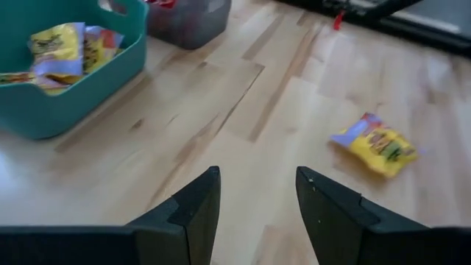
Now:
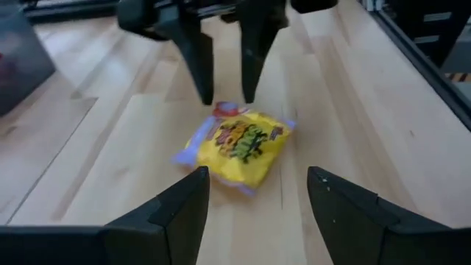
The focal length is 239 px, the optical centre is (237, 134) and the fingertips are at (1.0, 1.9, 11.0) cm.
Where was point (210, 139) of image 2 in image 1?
[365, 136]
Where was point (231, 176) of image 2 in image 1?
[377, 166]
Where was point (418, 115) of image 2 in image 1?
out of view
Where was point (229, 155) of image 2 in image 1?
[378, 152]
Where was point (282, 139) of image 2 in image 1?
[410, 157]
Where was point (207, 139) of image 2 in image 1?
[362, 135]
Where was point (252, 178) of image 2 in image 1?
[390, 173]
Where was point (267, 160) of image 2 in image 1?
[398, 167]
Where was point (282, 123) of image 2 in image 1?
[414, 147]
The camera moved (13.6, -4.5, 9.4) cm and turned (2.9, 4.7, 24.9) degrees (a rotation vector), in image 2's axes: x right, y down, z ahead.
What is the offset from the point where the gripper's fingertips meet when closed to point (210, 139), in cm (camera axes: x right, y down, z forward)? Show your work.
In image 1: (365, 136)
Lens distortion: small
With the camera's turn undone = (365, 136) rotated by (-2.9, -4.7, -24.9) degrees = (333, 100)
Disparity in x = 333 - 210 = 123 px
Pixels from centre = 333 - 237 = 96 px
Depth = (focal length * move right - pixels from centre * move ahead) / disparity = (239 * 13.6 - 96 * 9.4) / 123 = (3250.4 - 902.4) / 123 = 2348 / 123 = 19.1 cm
Right of the camera = (x - centre x) * depth / focal length = (210 - 237) * 19.1 / 239 = -2.2 cm
Down from the camera = (y - centre y) * depth / focal length = (139 - 134) * 19.1 / 239 = 0.4 cm
From the fingertips = (right, down, depth) - fingertips = (-2.2, 0.4, 19.1) - (1.0, 1.9, 11.0) = (-3.2, -1.5, 8.1) cm
Between the fingers? no
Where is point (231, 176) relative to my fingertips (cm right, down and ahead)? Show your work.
In image 1: (377, 166)
Lens distortion: small
With the camera's turn undone = (377, 166) rotated by (-2.9, -4.7, -24.9) degrees = (355, 121)
Disparity in x = 355 - 231 = 124 px
Pixels from centre = 355 - 237 = 118 px
Depth = (focal length * move right - pixels from centre * move ahead) / disparity = (239 * 13.6 - 118 * 9.4) / 124 = (3250.4 - 1109.2) / 124 = 2141.2 / 124 = 17.3 cm
Right of the camera = (x - centre x) * depth / focal length = (231 - 237) * 17.3 / 239 = -0.4 cm
Down from the camera = (y - centre y) * depth / focal length = (176 - 134) * 17.3 / 239 = 3.0 cm
From the fingertips = (right, down, depth) - fingertips = (-0.4, 3.0, 17.3) - (1.0, 1.9, 11.0) = (-1.4, 1.1, 6.3) cm
Between the fingers? no
